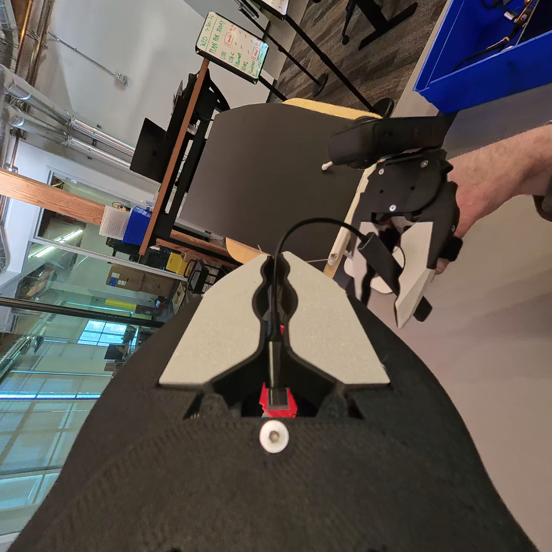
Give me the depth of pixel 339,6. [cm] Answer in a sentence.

The distance from the camera to pixel 339,6 is 287.9 cm.

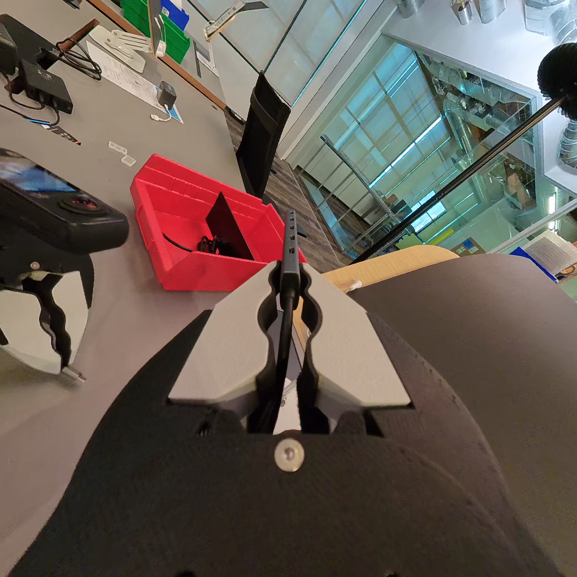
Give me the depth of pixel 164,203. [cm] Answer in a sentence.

The distance from the camera to pixel 164,203 is 45.6 cm.

